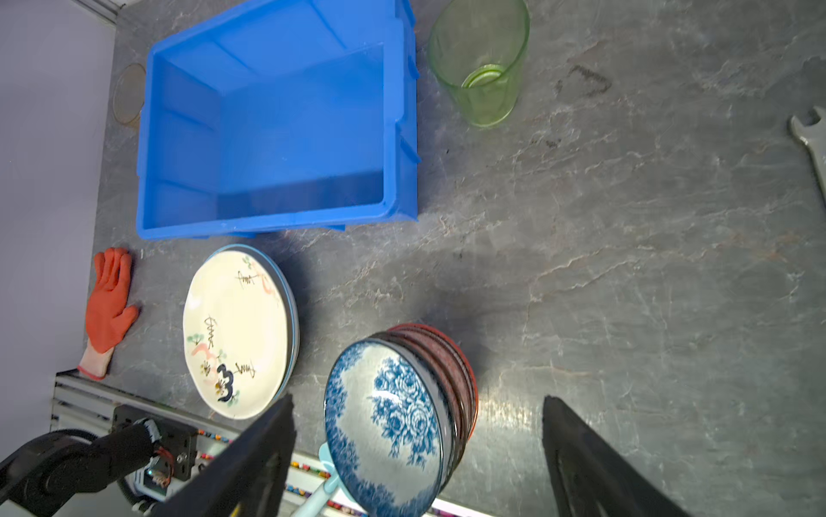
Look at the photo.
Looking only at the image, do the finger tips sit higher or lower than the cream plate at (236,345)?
Lower.

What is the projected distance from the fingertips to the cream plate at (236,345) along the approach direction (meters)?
0.234

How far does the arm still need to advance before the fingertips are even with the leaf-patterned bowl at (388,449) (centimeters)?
8.6

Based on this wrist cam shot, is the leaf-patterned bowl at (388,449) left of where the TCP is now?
Yep.

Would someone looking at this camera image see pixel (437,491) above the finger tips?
Nope.

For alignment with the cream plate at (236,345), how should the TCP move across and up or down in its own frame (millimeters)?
left: 239 and down: 196

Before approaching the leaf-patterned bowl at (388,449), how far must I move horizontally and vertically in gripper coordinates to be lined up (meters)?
left: 0.022 and down: 0.163

